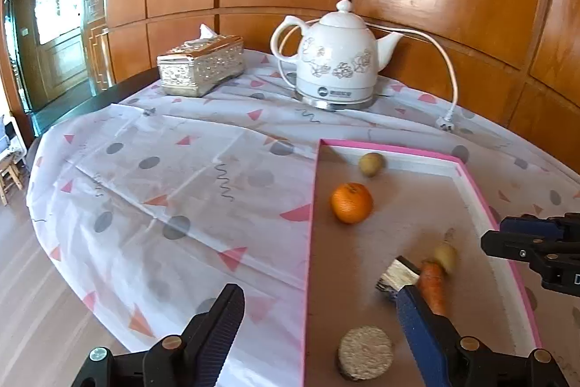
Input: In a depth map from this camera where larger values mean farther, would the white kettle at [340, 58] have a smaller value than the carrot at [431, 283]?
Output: No.
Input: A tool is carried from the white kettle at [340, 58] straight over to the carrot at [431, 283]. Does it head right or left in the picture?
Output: Right.
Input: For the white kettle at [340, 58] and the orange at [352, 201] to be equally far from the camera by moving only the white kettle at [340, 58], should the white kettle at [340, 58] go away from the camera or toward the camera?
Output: Toward the camera.
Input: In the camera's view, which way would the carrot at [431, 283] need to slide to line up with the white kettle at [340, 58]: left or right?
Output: Left.
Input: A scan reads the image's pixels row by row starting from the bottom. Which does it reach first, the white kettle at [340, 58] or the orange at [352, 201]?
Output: The orange.
